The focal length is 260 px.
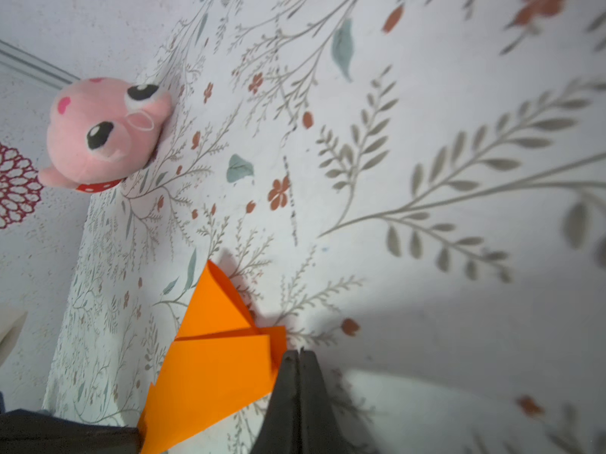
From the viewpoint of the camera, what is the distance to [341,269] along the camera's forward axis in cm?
9.9

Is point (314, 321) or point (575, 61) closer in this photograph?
point (575, 61)

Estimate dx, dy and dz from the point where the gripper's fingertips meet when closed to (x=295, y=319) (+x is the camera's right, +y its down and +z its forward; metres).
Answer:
(-0.001, -0.011, 0.014)

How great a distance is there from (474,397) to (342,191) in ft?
0.236

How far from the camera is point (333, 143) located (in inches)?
4.38

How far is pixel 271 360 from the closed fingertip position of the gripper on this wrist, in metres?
0.018

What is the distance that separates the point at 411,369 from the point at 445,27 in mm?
106

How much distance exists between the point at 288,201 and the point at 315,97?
0.162 ft

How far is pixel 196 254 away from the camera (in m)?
0.180

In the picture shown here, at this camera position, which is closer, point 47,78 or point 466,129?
point 466,129

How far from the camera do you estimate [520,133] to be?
0.068 meters

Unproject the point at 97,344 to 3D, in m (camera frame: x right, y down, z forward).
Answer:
(-0.252, 0.134, 0.311)

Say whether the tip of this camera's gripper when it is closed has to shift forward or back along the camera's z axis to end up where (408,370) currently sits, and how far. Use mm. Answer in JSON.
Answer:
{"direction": "back", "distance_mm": 18}

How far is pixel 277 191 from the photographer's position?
13.1cm

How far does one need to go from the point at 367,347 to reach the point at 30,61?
2.606 ft

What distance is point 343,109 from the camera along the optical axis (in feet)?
0.363

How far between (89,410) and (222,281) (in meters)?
0.290

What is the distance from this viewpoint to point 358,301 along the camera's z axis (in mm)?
91

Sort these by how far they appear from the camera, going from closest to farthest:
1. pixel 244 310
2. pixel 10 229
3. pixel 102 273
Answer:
1. pixel 244 310
2. pixel 102 273
3. pixel 10 229

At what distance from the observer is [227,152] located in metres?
0.175

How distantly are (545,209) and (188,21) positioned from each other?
374 mm

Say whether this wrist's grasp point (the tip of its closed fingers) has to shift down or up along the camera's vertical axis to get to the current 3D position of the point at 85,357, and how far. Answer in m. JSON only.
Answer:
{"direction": "down", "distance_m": 0.115}

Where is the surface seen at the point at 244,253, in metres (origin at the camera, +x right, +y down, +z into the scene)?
(-0.032, 0.014, 0.141)

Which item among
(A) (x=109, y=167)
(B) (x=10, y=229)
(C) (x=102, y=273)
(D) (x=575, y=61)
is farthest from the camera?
(B) (x=10, y=229)

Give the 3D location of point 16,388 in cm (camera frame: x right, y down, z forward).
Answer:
(-58.7, 31.1, 52.3)

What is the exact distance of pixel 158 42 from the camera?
1.313ft

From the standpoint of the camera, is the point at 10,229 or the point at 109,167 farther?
the point at 10,229
